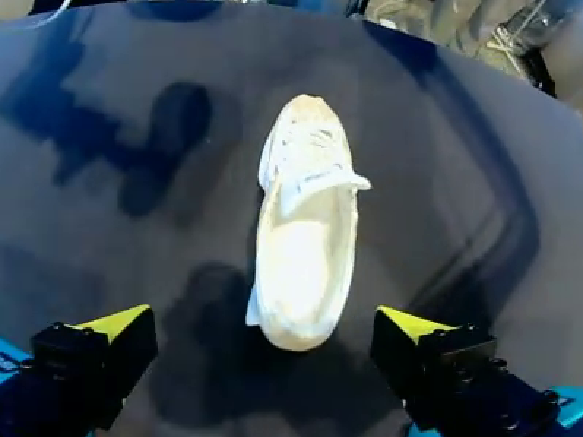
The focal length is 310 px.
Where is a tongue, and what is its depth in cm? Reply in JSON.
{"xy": [295, 193], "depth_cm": 23.1}
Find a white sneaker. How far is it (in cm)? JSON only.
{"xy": [306, 237], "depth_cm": 27.7}
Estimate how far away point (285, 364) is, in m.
0.316
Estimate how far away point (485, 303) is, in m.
0.340
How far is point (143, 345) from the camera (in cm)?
9.0
